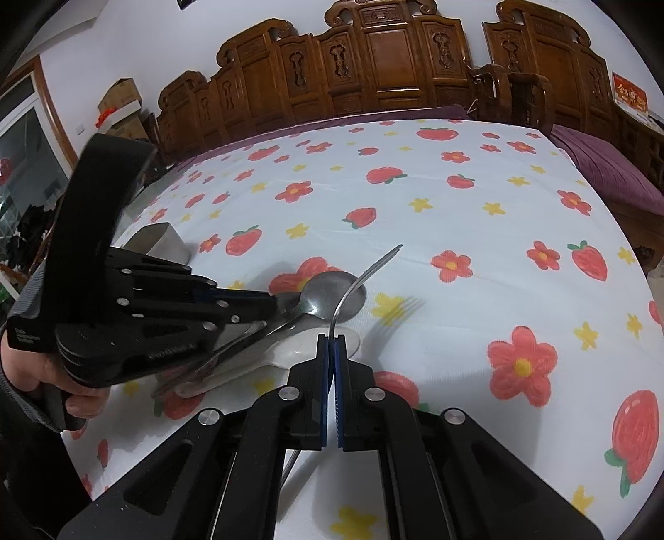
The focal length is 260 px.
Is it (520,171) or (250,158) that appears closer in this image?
(520,171)

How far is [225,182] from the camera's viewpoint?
468 mm

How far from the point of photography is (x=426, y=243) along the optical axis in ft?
0.705

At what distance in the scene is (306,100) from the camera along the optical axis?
3.445 ft

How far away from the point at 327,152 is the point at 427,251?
0.308 m

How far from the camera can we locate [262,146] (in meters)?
0.584

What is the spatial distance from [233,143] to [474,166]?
56.65 inches

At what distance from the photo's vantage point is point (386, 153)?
1.186ft

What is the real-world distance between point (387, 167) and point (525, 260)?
8.88 inches

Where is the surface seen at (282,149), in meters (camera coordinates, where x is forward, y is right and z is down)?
(0.506, -0.105, -0.287)

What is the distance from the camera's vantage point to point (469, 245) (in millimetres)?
200

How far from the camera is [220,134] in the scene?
132.9 centimetres

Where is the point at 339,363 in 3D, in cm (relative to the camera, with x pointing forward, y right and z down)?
(10.0, 0.4, 3.3)

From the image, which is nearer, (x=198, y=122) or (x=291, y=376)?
(x=291, y=376)

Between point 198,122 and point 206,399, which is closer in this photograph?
point 206,399

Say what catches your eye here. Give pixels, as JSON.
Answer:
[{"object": "fork", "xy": [361, 278]}]

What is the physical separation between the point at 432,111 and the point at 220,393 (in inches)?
43.72

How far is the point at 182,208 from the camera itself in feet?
1.503
